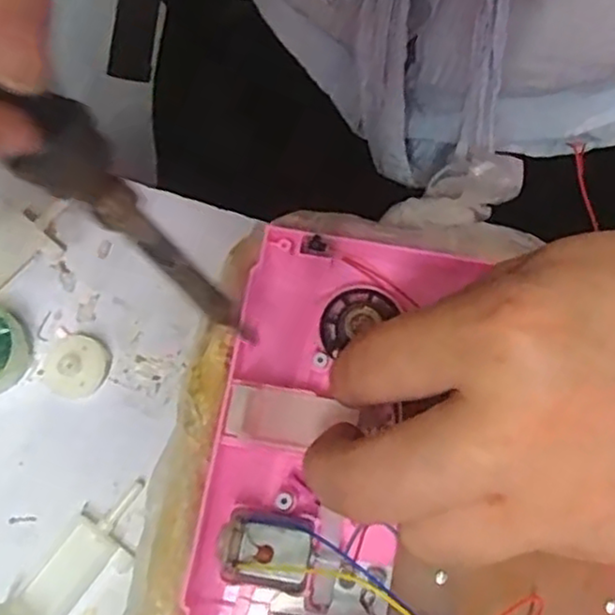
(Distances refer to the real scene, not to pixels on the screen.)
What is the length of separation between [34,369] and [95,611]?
0.087 metres

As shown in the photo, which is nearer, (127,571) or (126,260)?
(127,571)

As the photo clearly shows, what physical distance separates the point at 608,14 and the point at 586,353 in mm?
134

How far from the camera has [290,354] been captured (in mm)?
235

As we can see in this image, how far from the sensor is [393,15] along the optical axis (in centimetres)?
23.6

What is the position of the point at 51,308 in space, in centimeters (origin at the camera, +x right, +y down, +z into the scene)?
(-10.0, 0.0, 27.1)

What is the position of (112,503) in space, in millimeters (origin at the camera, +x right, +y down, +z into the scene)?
(-69, 68, 252)

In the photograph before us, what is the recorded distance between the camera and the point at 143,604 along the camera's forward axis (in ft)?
0.707

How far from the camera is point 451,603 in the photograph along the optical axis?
0.207 metres

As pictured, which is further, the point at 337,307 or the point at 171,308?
the point at 171,308

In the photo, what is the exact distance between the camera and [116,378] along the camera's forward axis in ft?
0.868

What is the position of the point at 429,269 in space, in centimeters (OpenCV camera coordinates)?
(4.4, -1.4, 24.4)

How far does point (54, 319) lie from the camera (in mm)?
270

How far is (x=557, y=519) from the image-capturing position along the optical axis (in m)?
0.160

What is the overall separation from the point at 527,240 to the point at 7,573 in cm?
21.9

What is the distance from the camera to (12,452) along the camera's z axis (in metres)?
0.258

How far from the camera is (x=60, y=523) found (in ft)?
0.821

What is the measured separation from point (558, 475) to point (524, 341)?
0.099 ft

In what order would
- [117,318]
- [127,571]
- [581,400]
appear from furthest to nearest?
[117,318] > [127,571] > [581,400]

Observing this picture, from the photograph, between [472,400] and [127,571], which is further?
[127,571]

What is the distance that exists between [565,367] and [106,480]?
0.564 ft

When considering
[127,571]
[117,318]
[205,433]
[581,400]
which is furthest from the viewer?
[117,318]

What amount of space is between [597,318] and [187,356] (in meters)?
0.159
